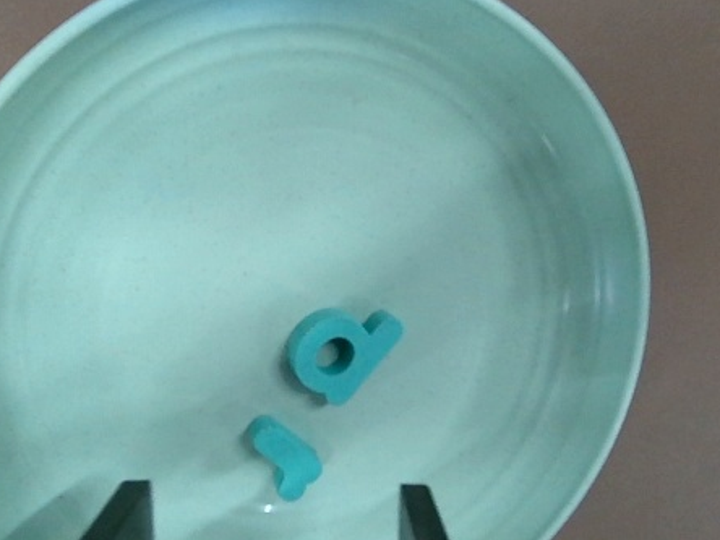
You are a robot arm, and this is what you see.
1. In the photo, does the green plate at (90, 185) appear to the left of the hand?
yes
